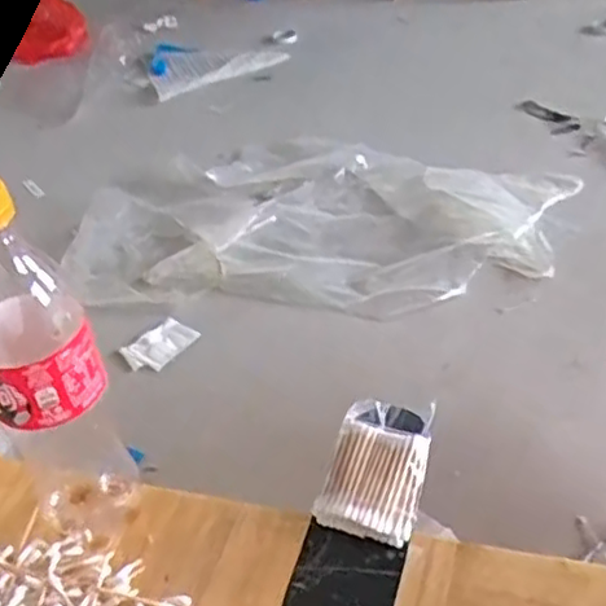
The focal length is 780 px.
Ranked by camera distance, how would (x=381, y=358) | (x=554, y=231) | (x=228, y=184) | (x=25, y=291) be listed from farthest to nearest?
1. (x=228, y=184)
2. (x=554, y=231)
3. (x=381, y=358)
4. (x=25, y=291)

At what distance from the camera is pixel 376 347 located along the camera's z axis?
125.3 centimetres

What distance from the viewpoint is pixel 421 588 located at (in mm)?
443

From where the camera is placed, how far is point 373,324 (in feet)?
4.276

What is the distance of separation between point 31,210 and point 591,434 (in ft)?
3.802

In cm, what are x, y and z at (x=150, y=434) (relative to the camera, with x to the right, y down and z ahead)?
(-23.3, 20.1, 119.1)

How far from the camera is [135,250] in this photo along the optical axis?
148.1 cm

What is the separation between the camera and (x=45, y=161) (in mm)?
1710

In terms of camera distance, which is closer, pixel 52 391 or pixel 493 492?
pixel 52 391

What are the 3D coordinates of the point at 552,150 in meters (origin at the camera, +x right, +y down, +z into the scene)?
(0.554, -0.339, 1.737)

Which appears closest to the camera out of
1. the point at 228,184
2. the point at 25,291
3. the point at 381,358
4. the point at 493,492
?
the point at 25,291

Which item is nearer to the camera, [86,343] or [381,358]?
[86,343]

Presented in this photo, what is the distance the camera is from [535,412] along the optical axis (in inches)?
46.72

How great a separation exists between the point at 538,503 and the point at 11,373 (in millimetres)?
867

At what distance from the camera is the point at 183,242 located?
1.491 metres

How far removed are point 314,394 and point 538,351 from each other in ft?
1.219

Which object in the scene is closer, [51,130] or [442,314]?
[442,314]

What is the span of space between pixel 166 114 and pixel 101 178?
205mm

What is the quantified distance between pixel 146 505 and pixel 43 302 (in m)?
0.176

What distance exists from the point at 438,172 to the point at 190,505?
112.8cm

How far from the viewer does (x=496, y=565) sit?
1.471ft

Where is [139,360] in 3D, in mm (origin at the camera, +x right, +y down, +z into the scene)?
(-274, 96, 1300)

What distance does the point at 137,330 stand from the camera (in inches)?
52.95
